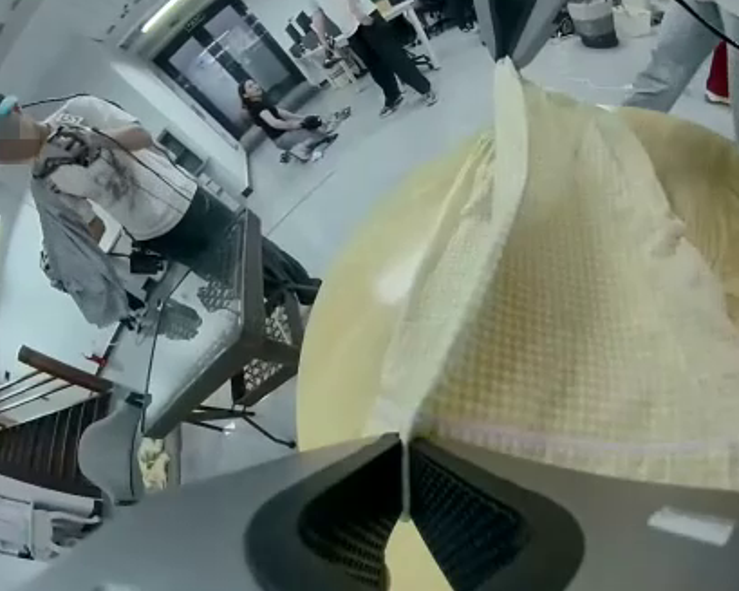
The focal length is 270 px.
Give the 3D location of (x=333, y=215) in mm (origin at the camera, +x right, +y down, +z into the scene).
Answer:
(-273, -592, 1983)

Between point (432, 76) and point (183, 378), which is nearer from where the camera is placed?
point (183, 378)

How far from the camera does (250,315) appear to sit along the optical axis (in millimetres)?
616

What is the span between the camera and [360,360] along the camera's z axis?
283mm

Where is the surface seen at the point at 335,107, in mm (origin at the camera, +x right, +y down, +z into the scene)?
(-516, -2582, 3326)

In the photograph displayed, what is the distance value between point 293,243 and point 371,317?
6.395 ft

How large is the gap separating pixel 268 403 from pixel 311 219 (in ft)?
4.602

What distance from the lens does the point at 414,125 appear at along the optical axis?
2025 mm

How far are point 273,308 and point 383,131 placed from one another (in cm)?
196.4

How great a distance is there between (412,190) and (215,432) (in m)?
1.890

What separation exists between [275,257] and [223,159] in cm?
297.9

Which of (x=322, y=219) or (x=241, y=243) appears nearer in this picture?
(x=241, y=243)

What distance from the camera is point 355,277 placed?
0.353 metres

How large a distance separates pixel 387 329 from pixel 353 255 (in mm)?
136

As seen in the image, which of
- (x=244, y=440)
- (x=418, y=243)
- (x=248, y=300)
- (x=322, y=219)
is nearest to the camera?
(x=418, y=243)

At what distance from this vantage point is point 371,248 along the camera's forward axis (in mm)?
365

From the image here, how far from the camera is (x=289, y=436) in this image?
1.227m

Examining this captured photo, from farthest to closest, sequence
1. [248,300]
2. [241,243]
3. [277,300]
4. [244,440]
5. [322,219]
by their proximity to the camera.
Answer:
[322,219] → [244,440] → [277,300] → [241,243] → [248,300]

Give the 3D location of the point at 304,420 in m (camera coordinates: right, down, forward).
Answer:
(-0.075, 0.140, 0.288)

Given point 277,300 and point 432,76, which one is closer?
point 277,300

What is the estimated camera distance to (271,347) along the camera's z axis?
0.724 meters

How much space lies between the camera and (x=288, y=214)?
2426mm

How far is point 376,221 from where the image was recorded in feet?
1.290
